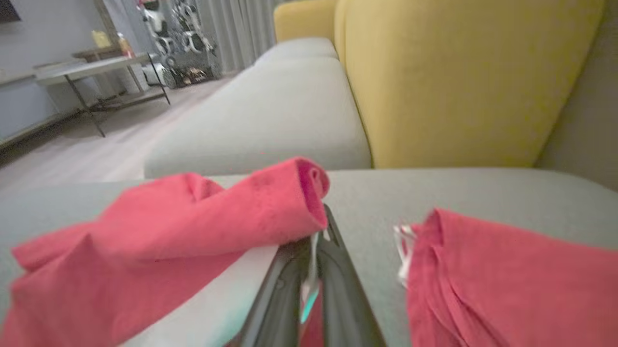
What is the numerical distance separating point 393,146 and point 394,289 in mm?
340

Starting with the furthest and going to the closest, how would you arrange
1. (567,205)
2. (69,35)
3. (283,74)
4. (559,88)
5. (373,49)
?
(69,35)
(283,74)
(373,49)
(559,88)
(567,205)

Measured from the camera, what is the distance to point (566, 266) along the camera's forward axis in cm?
15.2

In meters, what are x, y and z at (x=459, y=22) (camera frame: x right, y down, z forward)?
(0.211, -0.239, 0.324)

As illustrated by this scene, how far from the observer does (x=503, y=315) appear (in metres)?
0.140

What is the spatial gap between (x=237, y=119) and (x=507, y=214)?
586 millimetres

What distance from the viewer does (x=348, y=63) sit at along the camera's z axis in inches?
41.85

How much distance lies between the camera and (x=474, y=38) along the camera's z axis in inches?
13.06

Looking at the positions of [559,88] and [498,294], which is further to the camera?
[559,88]

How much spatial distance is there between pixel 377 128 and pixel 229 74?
10.719 feet

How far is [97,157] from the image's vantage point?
4.777 feet

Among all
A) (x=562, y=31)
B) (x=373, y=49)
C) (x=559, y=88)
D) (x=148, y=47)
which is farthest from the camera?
(x=148, y=47)

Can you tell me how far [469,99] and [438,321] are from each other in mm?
377

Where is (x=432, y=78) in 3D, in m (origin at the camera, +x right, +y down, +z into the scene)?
(0.195, -0.181, 0.371)

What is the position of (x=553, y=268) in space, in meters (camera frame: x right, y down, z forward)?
(0.164, 0.051, 0.153)

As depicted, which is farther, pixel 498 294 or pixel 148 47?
pixel 148 47

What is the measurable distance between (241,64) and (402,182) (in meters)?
3.662

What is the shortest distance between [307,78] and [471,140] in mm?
664

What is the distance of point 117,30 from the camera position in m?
2.675

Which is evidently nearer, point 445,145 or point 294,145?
point 445,145

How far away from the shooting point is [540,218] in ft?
0.814

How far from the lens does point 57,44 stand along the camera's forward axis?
2128 mm

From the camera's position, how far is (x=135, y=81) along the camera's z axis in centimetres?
270.1
